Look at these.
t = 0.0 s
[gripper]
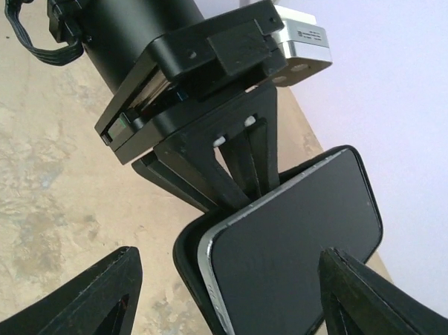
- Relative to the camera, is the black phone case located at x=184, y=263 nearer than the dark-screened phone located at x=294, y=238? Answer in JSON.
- {"estimate": true}
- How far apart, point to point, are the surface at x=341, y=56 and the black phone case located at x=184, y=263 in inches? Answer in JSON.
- {"estimate_in": 22.5}
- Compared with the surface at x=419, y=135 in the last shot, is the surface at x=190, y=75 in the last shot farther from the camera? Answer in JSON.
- {"estimate": false}
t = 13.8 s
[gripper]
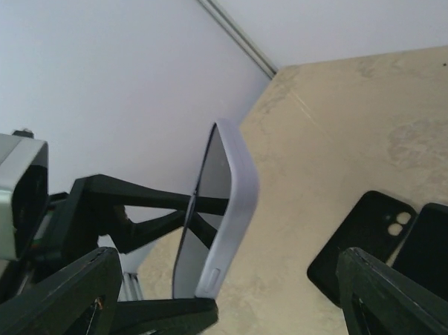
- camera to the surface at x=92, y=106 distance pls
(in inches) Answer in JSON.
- {"estimate_in": 27.4}
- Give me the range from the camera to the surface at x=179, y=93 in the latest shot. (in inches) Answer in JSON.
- {"estimate_in": 30.7}
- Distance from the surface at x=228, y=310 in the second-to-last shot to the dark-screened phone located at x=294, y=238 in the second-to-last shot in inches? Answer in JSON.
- {"estimate_in": 2.0}
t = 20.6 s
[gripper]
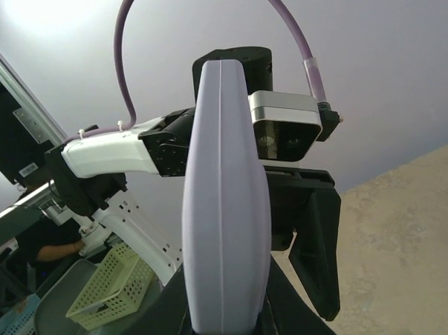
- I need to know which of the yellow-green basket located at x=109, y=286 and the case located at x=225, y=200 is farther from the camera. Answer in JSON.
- {"estimate": "yellow-green basket"}
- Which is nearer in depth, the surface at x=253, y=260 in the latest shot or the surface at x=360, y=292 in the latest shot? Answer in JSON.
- {"estimate": "surface at x=253, y=260 in the latest shot"}
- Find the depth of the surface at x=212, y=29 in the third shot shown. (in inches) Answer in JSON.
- {"estimate_in": 25.5}
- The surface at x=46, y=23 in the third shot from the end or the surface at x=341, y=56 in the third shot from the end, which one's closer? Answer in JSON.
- {"estimate": "surface at x=46, y=23 in the third shot from the end"}
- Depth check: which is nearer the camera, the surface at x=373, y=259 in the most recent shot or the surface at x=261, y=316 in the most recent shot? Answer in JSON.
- {"estimate": "surface at x=261, y=316 in the most recent shot"}
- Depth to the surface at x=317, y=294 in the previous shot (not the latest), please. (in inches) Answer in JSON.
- {"estimate_in": 15.0}
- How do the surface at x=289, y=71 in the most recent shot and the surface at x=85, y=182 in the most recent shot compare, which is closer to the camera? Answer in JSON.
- {"estimate": "surface at x=85, y=182 in the most recent shot"}
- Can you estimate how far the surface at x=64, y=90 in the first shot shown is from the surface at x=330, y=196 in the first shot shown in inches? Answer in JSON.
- {"estimate_in": 15.3}
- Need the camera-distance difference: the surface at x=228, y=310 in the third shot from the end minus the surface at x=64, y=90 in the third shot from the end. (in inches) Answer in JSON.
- {"estimate_in": -11.4}
